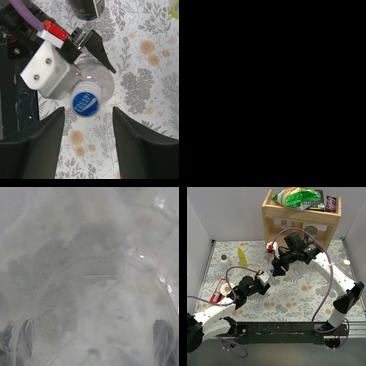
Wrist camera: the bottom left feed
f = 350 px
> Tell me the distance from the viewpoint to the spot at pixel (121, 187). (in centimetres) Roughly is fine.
31 cm
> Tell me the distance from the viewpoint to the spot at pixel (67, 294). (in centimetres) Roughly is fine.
29 cm
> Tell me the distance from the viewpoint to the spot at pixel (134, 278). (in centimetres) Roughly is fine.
28 cm
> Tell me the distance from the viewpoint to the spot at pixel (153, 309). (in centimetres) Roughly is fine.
27 cm
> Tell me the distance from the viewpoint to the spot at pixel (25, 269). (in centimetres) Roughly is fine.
30 cm
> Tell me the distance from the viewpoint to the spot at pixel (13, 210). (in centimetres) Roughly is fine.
33 cm
